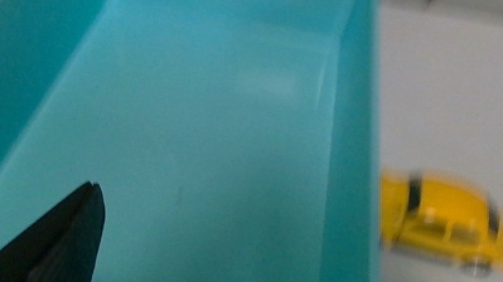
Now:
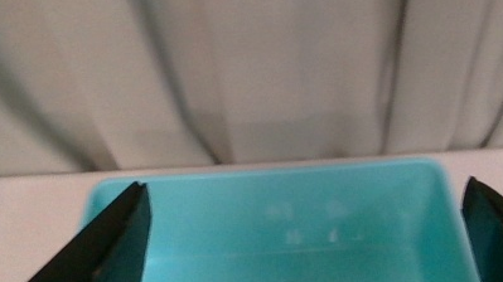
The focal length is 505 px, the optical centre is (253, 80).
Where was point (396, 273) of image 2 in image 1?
[317, 61]
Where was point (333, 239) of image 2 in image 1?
[273, 24]
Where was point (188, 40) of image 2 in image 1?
out of view
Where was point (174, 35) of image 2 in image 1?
out of view
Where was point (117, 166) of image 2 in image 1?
out of view
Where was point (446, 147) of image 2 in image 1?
[393, 0]
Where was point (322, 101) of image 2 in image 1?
out of view
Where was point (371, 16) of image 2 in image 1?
out of view
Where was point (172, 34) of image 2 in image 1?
out of view
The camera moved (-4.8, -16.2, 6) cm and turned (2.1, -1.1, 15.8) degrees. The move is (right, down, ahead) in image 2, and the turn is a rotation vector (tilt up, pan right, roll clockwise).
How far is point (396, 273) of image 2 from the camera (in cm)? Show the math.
Match in image 1: (317, 61)
Lens distortion: small
Corrected for the turn = (317, 61) rotated by (-2.1, 1.1, -15.8) degrees = (322, 61)
Parallax in y = 61 - 273 = -212 px
Pixels from centre = 61 - 80 = -19 px
Depth = (focal length · move down - pixels from centre · move ahead) / parallax = (505 · (-16.2) - (-19) · 6) / (-212) = (-8181 - (-114)) / (-212) = -8067 / (-212) = 38.1 cm
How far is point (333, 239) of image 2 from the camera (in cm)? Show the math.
Match in image 1: (273, 24)
Lens distortion: small
Corrected for the turn = (273, 24) rotated by (-2.1, 1.1, -15.8) degrees = (269, 38)
Parallax in y = 38 - 239 = -201 px
Pixels from centre = 38 - 80 = -42 px
Depth = (focal length · move down - pixels from centre · move ahead) / parallax = (505 · (-16.2) - (-42) · 6) / (-201) = (-8181 - (-252)) / (-201) = -7929 / (-201) = 39.4 cm
